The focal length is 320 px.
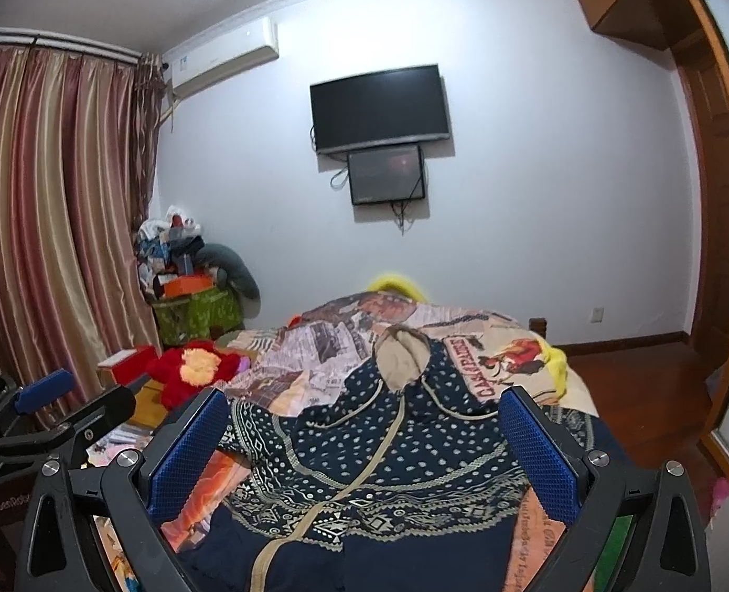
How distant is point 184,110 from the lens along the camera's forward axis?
6.004 ft

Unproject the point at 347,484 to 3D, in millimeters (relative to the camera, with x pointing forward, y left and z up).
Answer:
(397, 23, -266)

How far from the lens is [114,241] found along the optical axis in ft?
5.072

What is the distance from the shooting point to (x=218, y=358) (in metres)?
0.887

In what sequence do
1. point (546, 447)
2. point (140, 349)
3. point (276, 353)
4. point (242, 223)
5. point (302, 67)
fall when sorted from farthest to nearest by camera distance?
point (242, 223)
point (302, 67)
point (140, 349)
point (276, 353)
point (546, 447)

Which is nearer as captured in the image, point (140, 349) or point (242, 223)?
point (140, 349)

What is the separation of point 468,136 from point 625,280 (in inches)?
51.00

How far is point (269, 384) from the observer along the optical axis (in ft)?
2.457

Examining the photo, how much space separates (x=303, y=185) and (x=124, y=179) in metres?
1.313

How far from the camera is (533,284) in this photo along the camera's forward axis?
65.40 inches

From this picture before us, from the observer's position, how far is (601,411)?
1132 mm

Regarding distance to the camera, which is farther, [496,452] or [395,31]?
[395,31]

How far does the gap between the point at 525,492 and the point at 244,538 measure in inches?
12.31

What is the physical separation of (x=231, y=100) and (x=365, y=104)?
967mm

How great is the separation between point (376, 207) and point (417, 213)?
0.744 ft

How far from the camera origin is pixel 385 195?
1.642 m

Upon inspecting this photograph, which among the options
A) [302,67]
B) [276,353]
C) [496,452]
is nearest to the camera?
[496,452]

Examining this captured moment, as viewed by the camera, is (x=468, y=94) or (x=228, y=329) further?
(x=228, y=329)

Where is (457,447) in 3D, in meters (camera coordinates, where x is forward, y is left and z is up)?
(0.438, -0.142, -0.230)

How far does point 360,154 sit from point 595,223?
4.599ft

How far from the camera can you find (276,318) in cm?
208.1

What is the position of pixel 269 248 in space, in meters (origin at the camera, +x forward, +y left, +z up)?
(1.955, 0.596, 0.300)

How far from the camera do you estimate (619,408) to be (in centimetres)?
110.5
